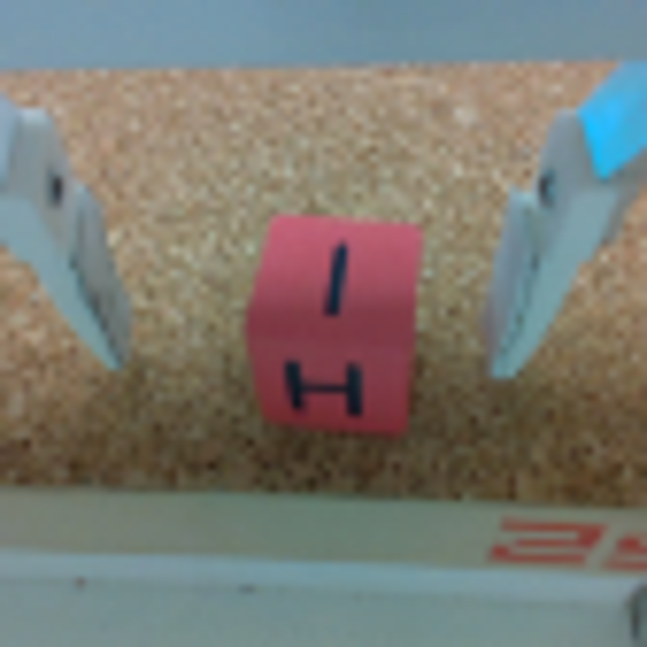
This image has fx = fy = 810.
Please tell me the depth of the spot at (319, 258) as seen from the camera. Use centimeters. 16.5 centimeters
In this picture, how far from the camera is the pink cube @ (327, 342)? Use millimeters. 155 millimeters
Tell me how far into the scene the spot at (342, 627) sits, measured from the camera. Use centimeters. 26.4 centimeters
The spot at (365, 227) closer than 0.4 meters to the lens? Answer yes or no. Yes
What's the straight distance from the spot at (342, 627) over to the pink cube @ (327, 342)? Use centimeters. 14.4 centimeters
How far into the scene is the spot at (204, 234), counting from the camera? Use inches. 8.6 inches
